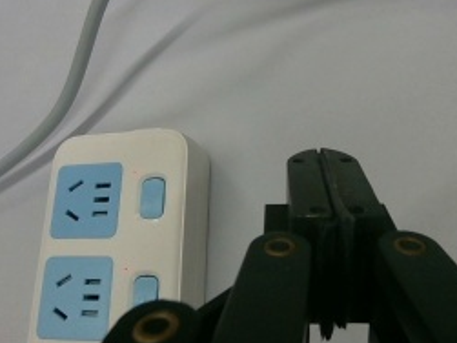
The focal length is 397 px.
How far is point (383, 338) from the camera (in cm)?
7.1
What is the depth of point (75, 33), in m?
0.248
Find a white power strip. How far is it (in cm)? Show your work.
Position in the image: (115, 237)
Edges: (41, 244), (204, 264)
Size in the image = sqrt((204 - 41)^2 + (264 - 244)^2) = 164 px
Real size: about 7.4 cm
Distance = focal length * real size / size in the image = 397 * 7.4 / 164 = 17.9 cm
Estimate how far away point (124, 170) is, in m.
0.181
